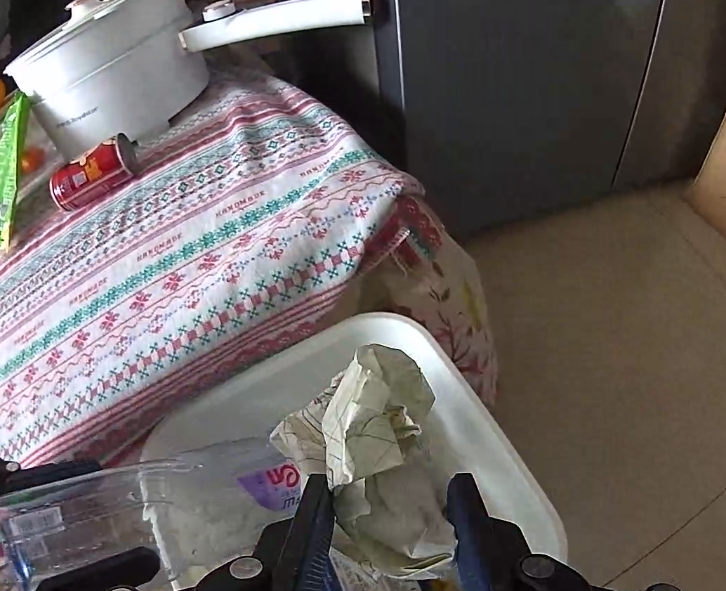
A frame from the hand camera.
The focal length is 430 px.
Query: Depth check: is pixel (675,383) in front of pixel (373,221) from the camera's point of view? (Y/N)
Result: N.
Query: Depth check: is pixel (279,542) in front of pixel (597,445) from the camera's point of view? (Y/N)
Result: Y.
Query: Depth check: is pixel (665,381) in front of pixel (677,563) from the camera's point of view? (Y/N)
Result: N.
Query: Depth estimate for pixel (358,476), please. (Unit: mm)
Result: Roughly 108 mm.
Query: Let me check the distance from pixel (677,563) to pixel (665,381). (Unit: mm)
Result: Roughly 259 mm.
